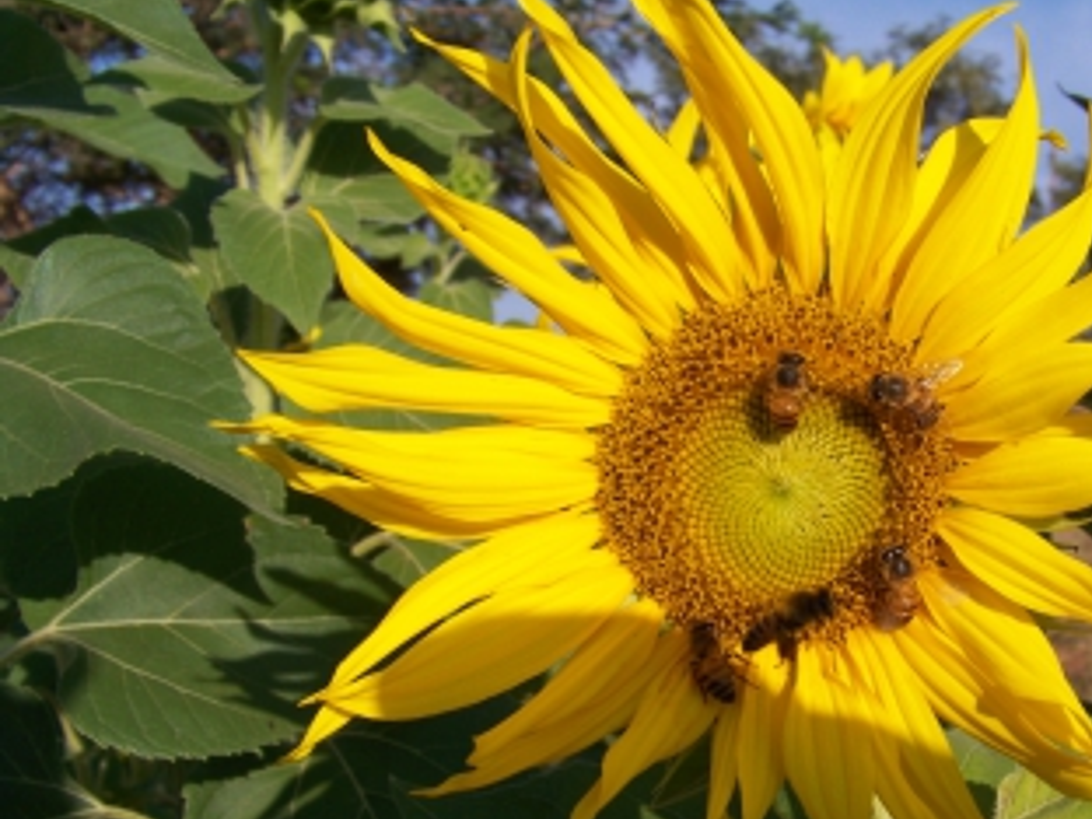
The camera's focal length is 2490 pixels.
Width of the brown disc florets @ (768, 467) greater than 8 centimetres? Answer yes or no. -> No.
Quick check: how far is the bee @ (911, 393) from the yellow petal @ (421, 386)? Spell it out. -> Eight centimetres.
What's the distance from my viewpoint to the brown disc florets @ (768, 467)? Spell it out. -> Forty-one centimetres.
